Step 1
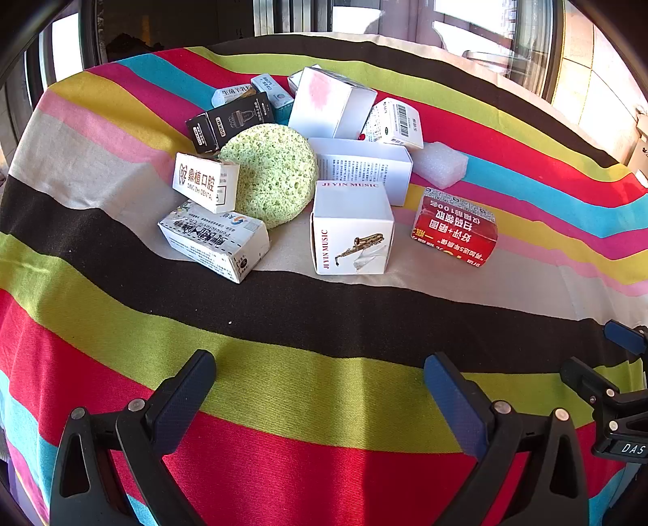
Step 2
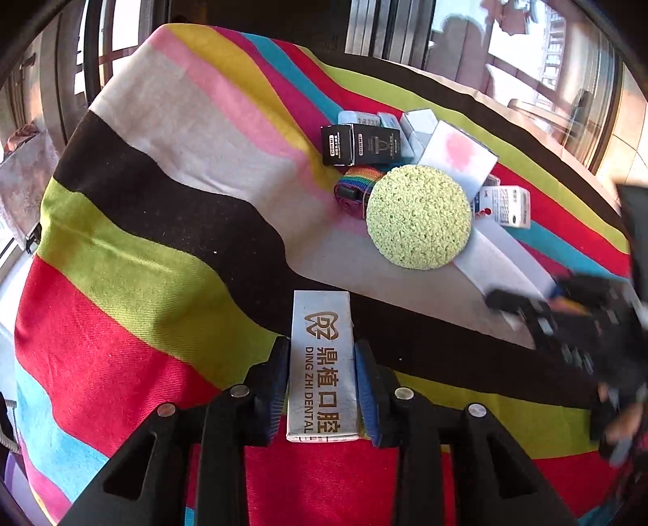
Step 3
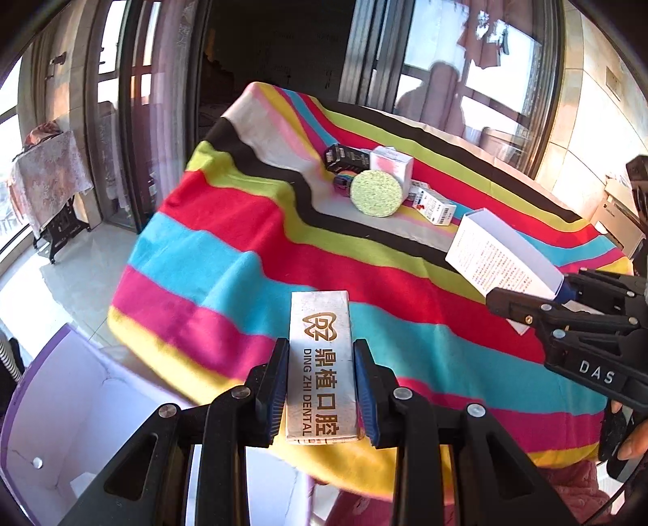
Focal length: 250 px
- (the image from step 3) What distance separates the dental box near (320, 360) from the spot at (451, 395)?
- 10.5 cm
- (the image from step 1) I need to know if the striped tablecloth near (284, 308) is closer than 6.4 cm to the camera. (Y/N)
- N
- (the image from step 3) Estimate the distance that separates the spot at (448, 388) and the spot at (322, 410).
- 10.5 cm
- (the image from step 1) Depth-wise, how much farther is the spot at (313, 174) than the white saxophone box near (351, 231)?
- 3.4 cm
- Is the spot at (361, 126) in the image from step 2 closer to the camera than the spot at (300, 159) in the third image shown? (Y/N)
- Y
